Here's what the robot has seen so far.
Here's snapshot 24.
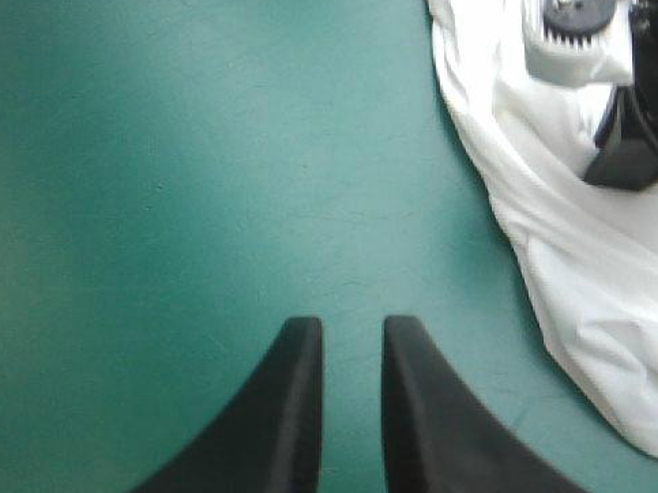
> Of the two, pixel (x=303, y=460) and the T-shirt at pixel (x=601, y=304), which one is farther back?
The T-shirt at pixel (x=601, y=304) is the farther one.
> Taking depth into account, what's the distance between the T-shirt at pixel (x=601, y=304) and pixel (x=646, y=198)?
Close to 6.9 centimetres.
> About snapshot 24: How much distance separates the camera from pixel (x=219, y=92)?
41.8 centimetres, roughly.
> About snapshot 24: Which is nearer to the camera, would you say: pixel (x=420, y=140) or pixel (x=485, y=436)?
pixel (x=485, y=436)
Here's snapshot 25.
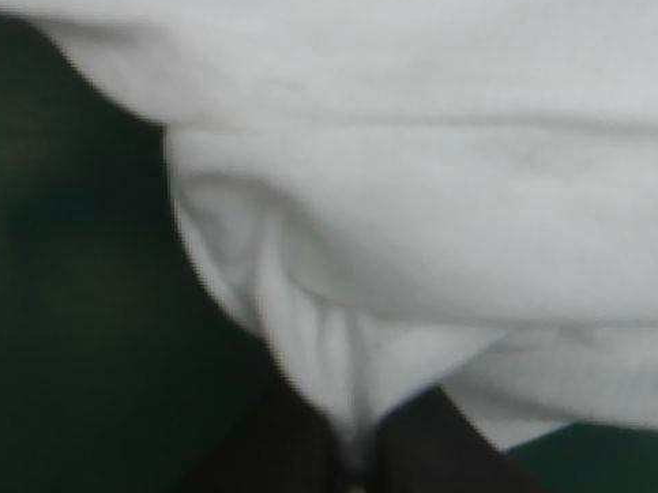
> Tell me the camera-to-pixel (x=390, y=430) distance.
That's 8.3 centimetres.
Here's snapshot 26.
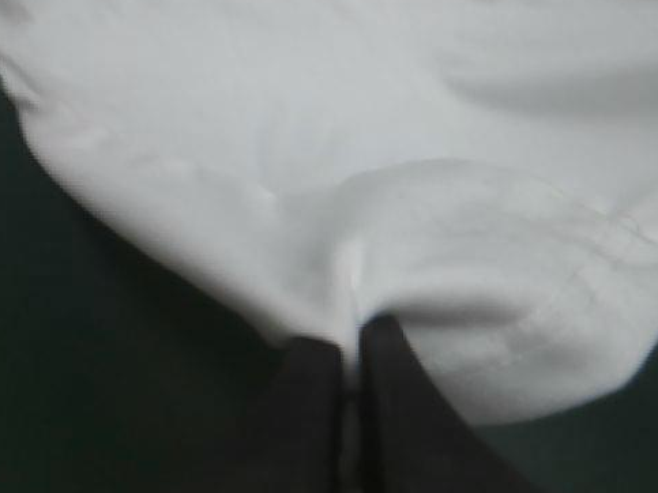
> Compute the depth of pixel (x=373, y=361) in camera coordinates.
Roughly 10.0 centimetres from the viewpoint.
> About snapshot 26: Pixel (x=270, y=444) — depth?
Roughly 8.0 centimetres.
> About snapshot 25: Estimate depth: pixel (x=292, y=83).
Pixel (x=292, y=83) sits about 8.4 centimetres away.
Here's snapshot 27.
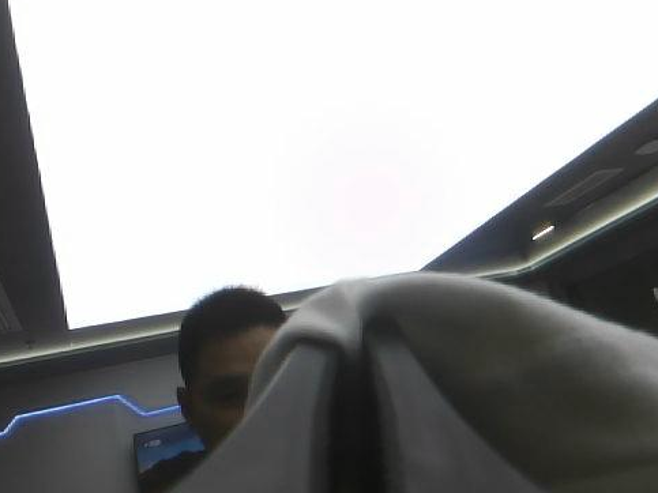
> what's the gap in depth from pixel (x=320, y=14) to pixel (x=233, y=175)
Pixel (x=233, y=175) is farther by 88.2 centimetres.
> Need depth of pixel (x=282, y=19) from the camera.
Maybe 191.3 centimetres.
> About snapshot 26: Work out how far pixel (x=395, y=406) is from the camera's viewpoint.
I'd say 8.7 centimetres.
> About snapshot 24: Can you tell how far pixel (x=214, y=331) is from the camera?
The camera is 37.5 centimetres from pixel (x=214, y=331).
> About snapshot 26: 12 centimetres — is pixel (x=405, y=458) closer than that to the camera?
Yes
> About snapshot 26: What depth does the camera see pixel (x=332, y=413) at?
Pixel (x=332, y=413) sits about 9.0 centimetres away.
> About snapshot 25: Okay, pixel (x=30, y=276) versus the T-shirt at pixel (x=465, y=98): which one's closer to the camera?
Closer: the T-shirt at pixel (x=465, y=98)
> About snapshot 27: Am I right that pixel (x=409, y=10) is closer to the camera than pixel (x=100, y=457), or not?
Yes
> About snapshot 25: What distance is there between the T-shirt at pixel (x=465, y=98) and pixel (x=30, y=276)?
About 7.2 centimetres apart.
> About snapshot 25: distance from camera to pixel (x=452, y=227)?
Maybe 8.5 centimetres.
